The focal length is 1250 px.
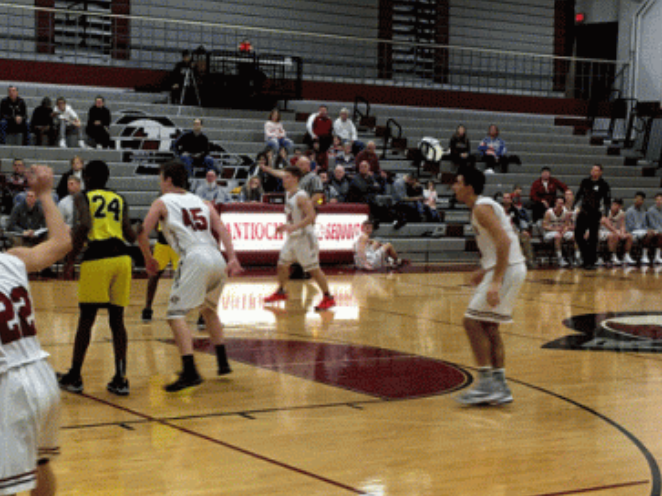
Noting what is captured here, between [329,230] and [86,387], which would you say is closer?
[86,387]

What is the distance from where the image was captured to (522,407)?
905 centimetres

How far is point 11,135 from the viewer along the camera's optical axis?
20.7m

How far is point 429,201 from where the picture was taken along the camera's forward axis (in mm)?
22954

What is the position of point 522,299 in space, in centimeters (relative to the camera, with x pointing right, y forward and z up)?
(243, 1628, -67)

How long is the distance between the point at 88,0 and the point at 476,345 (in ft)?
62.8

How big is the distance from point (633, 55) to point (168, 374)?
24.5 metres

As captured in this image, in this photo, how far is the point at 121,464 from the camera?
6.91m

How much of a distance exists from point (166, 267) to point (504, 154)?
11.2 meters

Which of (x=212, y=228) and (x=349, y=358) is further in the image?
(x=349, y=358)

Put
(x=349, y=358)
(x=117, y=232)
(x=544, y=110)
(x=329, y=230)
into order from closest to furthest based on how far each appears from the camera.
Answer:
(x=117, y=232) < (x=349, y=358) < (x=329, y=230) < (x=544, y=110)

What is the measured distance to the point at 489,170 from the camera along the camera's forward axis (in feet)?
80.6

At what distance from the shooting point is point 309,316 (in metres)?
13.9

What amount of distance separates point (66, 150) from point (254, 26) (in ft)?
29.7

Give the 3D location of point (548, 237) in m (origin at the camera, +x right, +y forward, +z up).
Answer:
(3.71, 21.99, 0.17)

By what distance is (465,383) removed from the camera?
32.7 ft

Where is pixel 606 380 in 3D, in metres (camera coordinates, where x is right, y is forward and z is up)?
(2.22, 10.38, -1.07)

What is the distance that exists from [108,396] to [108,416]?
27.6 inches

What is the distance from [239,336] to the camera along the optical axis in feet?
39.8

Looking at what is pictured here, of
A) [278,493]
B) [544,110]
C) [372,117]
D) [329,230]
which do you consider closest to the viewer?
[278,493]

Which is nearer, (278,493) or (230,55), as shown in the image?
(278,493)

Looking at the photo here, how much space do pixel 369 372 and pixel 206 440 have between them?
285 centimetres

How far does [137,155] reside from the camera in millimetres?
21456
